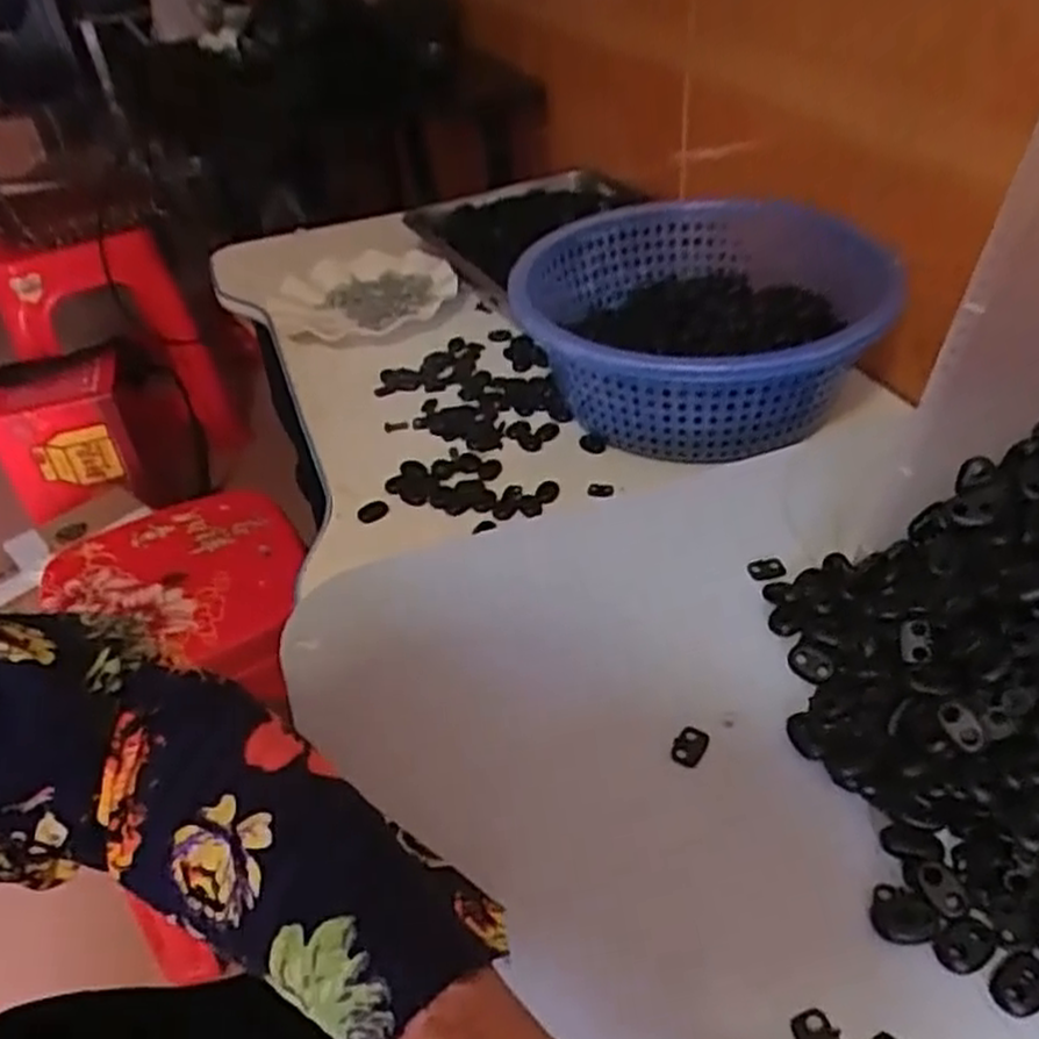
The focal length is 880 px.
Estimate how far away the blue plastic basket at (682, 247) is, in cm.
68.6
